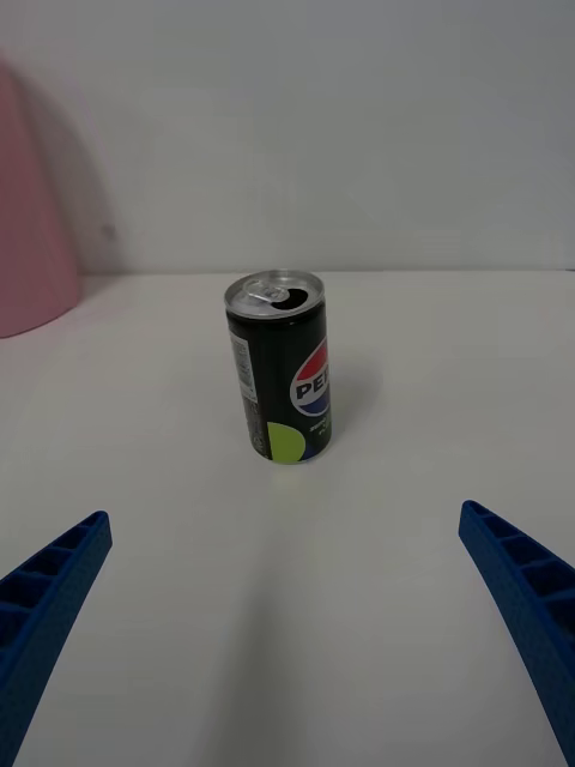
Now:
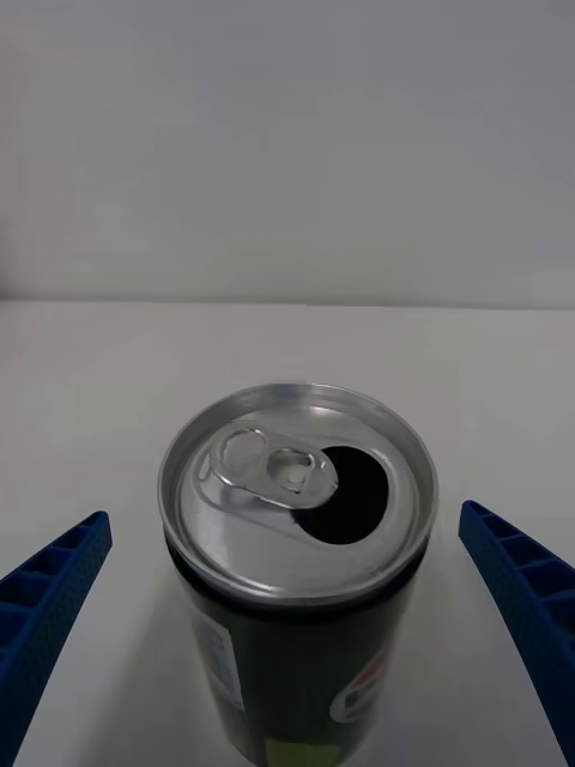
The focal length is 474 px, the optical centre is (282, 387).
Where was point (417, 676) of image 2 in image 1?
[352, 434]
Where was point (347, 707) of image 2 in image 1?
[299, 398]
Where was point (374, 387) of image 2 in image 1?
[360, 315]
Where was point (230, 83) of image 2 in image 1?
[268, 126]
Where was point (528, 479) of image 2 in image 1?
[444, 359]
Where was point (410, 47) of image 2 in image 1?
[380, 96]
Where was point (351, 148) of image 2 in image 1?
[347, 161]
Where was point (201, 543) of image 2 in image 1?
[237, 309]
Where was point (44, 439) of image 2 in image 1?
[158, 344]
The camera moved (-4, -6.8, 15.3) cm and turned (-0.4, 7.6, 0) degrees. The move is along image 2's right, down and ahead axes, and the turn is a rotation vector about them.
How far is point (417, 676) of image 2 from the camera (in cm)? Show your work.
Same point in image 1: (352, 434)
Lens distortion: small
Without the rotation = (352, 434) rotated by (0.4, -7.6, 0) degrees = (289, 430)
Disparity in y = 430 - 676 = -246 px
Pixels from centre = 430 - 387 = 43 px
Depth = (focal length * move down - pixels from centre * move ahead) / disparity = (474 * (-6.8) - 43 * 15.3) / (-246) = (-3223.2 - 657.9) / (-246) = -3881.1 / (-246) = 15.8 cm
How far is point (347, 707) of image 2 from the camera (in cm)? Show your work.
Same point in image 1: (299, 398)
Lens distortion: too large to triangulate
Estimated depth ~ 10.4 cm
